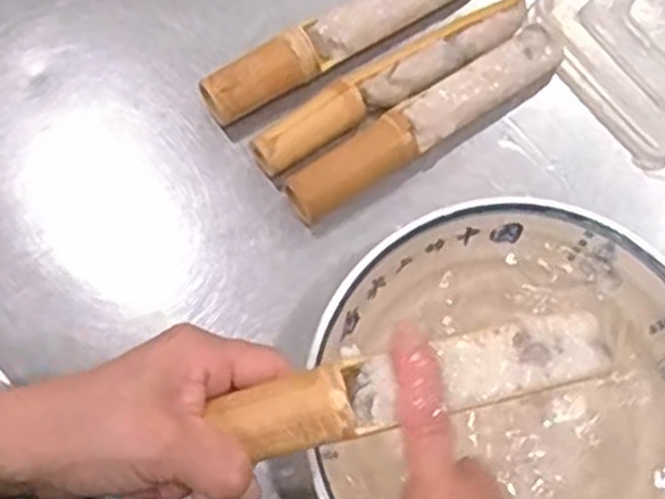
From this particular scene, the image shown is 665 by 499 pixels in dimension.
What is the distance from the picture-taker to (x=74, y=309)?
0.521 m

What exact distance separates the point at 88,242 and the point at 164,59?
0.429 ft

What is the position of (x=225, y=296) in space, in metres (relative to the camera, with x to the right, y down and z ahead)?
(-0.066, 0.029, 0.531)

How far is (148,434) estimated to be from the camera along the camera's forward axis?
32.2cm

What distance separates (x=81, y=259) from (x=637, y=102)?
0.376 metres

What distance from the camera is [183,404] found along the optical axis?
343mm

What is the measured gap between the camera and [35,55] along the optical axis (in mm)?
565

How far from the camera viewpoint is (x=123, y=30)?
57.4 centimetres

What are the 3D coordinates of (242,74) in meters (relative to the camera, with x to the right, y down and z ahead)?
(-0.055, -0.106, 0.536)

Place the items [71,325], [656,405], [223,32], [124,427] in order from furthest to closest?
1. [223,32]
2. [71,325]
3. [656,405]
4. [124,427]

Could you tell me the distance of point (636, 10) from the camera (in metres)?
0.606

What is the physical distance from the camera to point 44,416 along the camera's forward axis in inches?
12.91

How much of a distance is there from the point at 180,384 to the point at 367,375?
0.264 feet

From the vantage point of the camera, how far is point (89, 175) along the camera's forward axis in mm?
547

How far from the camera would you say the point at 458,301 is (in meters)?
0.483

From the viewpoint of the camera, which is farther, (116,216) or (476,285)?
(116,216)

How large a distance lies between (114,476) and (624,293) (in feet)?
0.960

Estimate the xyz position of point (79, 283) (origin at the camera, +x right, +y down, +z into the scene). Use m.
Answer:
(-0.155, 0.021, 0.525)

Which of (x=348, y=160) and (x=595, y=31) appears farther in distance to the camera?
(x=595, y=31)

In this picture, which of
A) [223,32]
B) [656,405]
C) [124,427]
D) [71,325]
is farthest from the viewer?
[223,32]

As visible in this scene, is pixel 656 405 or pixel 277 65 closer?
pixel 656 405

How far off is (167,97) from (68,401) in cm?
27.9

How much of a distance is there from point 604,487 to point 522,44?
0.909 ft
